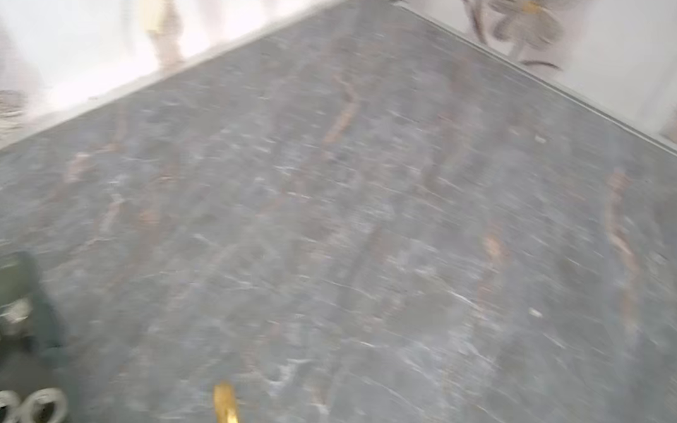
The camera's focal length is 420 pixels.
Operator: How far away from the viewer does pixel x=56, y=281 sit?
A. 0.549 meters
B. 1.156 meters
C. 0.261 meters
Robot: C
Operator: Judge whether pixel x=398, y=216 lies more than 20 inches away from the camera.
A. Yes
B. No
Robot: B
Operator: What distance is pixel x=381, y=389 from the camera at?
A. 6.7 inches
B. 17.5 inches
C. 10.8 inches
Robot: C
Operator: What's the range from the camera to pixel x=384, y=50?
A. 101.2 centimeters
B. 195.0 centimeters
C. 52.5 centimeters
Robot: C
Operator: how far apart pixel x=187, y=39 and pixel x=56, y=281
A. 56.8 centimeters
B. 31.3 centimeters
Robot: B
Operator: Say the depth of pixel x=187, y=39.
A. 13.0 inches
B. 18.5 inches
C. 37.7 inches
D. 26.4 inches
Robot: B
